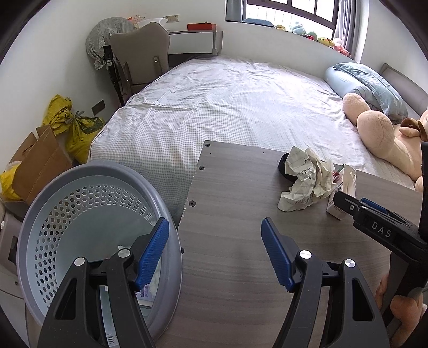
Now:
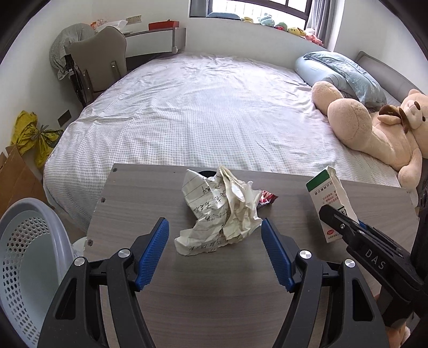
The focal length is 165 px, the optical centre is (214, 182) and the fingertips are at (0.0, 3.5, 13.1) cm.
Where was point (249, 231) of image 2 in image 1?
[329, 192]
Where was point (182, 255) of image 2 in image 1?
[282, 211]
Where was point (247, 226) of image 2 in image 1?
[329, 188]
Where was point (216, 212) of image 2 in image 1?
[313, 175]
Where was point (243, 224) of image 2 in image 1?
[326, 186]
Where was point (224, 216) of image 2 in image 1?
[315, 180]
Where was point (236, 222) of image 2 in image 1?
[320, 186]
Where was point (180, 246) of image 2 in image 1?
[285, 202]
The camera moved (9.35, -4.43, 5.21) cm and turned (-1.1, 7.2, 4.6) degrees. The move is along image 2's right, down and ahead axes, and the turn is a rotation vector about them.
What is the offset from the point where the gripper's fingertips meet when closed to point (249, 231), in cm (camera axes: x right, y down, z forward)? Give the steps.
Same point in image 1: (329, 192)
Lens distortion: too large to triangulate
Depth by eye ≈ 13.4 cm
Right of the camera ≈ 3.0 cm
Down from the camera ≈ 4.1 cm
Offset = (right, down, depth) − fingertips = (3.0, 4.1, 13.4) − (0.0, 3.5, 13.1) = (3.0, 0.6, 0.3) cm
If I closed now, would that point be between the fingertips? maybe
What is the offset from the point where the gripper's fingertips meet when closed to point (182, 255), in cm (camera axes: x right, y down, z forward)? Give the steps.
Same point in image 1: (282, 211)
Lens distortion: too large to triangulate
Depth by eye ≈ 14.8 cm
Right of the camera ≈ -3.1 cm
Down from the camera ≈ 7.1 cm
Offset = (right, down, depth) − fingertips = (-3.1, 7.1, 14.8) − (0.0, 3.5, 13.1) = (-3.1, 3.6, 1.7) cm
If I closed now, would that point be between the fingertips? no
